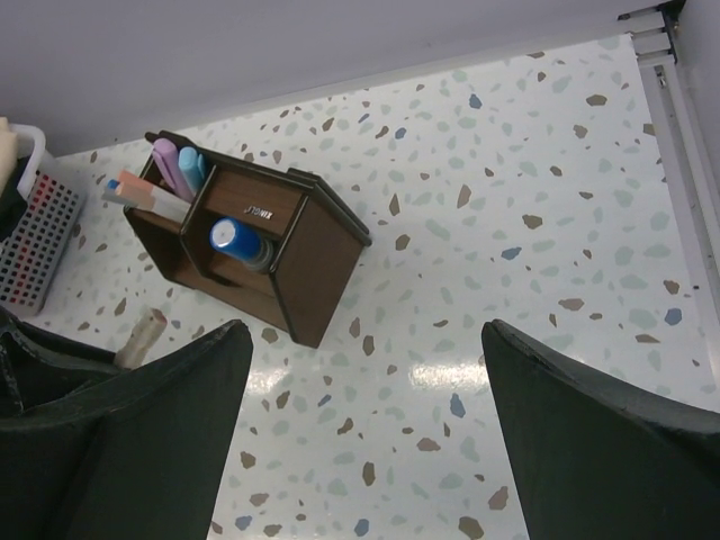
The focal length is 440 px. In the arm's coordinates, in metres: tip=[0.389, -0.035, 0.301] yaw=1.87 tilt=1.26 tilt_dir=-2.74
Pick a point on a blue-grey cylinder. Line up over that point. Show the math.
Blue-grey cylinder: pixel (237, 241)
Going straight down, the gripper lands at: (461, 405)
Error right in the picture ≈ -0.147 m
Error up in the picture ≈ 0.114 m
Picture right, in the arm's axes = (cos(yaw), sin(yaw)) = (cos(1.87), sin(1.87)) = (-0.295, 0.956)
Picture up, in the arm's axes = (-sin(yaw), cos(yaw)) = (-0.956, -0.295)
Move = error right × picture right + error up × picture up = -0.147 × (-0.295, 0.956) + 0.114 × (-0.956, -0.295) = (-0.066, -0.174) m
Target = tip + move = (0.389, -0.035) + (-0.066, -0.174) = (0.323, -0.209) m
Length of the move = √((-0.066)² + (-0.174)²) = 0.186 m
Lined up before the move (within 0.02 m)? 0.186 ≥ 0.02, so no
